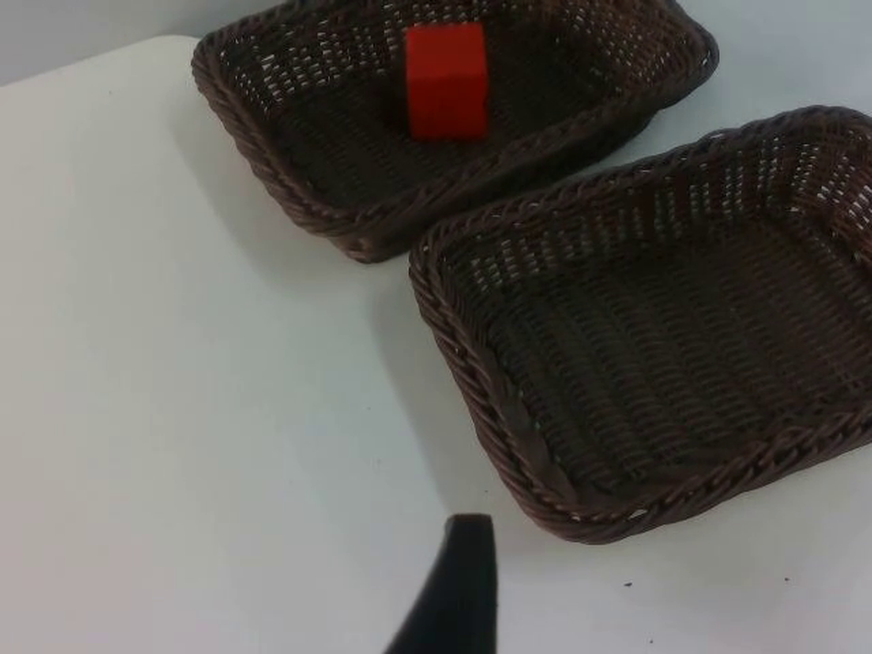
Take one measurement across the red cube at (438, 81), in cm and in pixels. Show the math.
Real span ~ 4.8 cm
Opposite edges: (408, 81), (487, 81)
Apparent span = 487 - 408 = 79 px
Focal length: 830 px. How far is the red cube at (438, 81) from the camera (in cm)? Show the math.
Depth = focal length * real span / apparent span = 830 * 4.8 / 79 = 50.4 cm
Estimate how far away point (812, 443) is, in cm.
38.3
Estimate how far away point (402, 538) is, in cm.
42.0
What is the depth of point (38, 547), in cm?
41.8
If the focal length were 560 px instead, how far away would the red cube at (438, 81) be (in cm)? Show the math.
Depth = focal length * real span / apparent span = 560 * 4.8 / 79 = 34.0 cm
